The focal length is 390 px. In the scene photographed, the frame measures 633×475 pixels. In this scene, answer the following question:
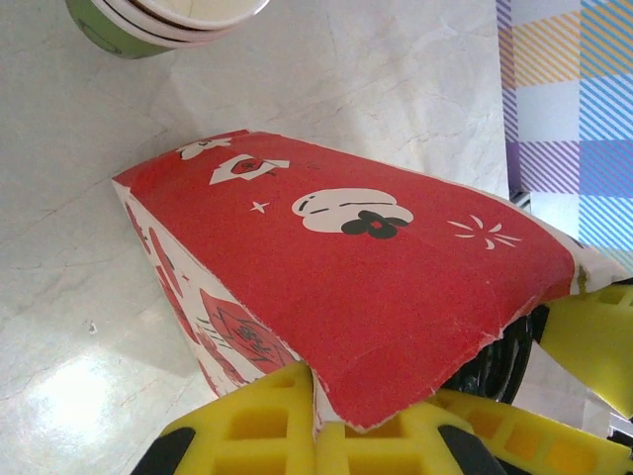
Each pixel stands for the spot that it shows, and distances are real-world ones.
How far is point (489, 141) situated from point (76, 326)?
0.56 metres

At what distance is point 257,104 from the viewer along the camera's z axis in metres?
0.34

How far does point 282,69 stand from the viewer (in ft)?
1.14

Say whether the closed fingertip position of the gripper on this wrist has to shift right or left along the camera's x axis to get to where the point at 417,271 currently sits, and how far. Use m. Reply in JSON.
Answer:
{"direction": "right", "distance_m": 0.027}

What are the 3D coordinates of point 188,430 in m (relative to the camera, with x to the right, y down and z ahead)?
(-0.020, 0.031, 0.062)

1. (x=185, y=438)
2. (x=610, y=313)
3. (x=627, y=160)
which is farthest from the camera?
(x=627, y=160)

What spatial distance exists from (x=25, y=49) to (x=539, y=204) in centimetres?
71.6

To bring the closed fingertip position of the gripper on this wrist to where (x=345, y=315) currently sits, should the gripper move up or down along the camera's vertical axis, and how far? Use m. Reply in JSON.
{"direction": "up", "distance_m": 0.017}

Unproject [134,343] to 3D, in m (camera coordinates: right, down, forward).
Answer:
(-0.143, 0.085, 0.312)

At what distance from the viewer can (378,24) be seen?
402 millimetres

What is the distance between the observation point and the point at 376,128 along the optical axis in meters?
0.43

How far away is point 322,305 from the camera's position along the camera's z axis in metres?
0.10

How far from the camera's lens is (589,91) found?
0.54m

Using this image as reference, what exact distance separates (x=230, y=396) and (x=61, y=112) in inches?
10.34

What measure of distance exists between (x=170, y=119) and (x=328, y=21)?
7.17 inches

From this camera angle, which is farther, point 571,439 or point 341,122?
point 341,122

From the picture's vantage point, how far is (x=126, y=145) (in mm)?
282

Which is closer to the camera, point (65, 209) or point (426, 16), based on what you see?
point (65, 209)

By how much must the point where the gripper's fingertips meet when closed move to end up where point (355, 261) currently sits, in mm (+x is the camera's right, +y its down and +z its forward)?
(12, -29, 16)

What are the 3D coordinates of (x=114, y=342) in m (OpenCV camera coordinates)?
(-0.155, 0.082, 0.303)

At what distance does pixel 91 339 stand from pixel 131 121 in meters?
0.17

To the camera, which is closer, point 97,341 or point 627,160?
point 97,341

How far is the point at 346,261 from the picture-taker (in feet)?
0.36

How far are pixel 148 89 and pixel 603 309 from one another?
30.3 centimetres

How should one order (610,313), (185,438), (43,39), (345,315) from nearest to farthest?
(185,438)
(345,315)
(610,313)
(43,39)

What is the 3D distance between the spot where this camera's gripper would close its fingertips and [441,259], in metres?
0.05

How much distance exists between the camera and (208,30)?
0.17 meters
